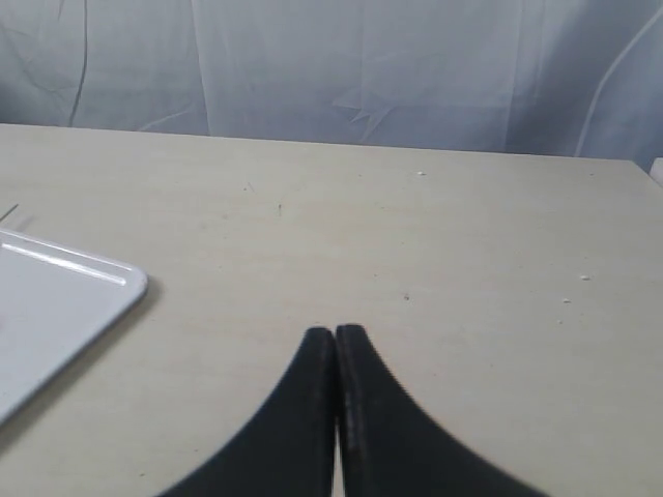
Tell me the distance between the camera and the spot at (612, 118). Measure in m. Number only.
0.737

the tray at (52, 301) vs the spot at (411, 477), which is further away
tray at (52, 301)

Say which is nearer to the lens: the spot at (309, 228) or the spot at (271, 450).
spot at (271, 450)

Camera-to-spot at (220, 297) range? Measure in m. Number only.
0.407

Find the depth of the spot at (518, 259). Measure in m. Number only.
0.468

